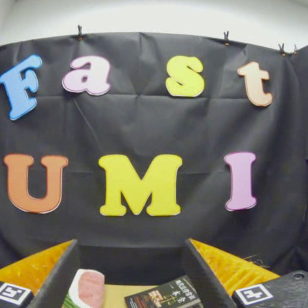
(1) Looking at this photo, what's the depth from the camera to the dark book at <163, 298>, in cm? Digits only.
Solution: 57.1
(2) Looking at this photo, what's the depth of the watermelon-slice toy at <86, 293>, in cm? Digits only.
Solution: 52.8
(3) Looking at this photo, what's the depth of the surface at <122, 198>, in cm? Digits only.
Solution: 86.8
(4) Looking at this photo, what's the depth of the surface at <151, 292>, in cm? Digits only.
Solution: 62.6
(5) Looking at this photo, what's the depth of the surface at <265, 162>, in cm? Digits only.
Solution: 93.3
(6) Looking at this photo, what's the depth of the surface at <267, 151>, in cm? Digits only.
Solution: 93.3
